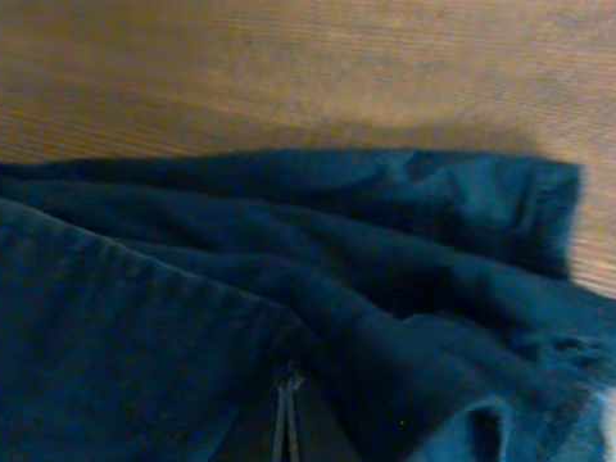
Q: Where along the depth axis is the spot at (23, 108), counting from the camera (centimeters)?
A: 16.3 centimeters
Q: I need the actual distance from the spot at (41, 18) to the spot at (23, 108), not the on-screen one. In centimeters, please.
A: 3.8 centimeters
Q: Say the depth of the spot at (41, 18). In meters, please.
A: 0.164 meters
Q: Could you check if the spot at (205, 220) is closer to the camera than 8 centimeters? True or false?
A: false
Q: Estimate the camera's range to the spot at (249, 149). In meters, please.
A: 0.153 meters
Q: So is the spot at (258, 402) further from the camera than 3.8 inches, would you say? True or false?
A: false
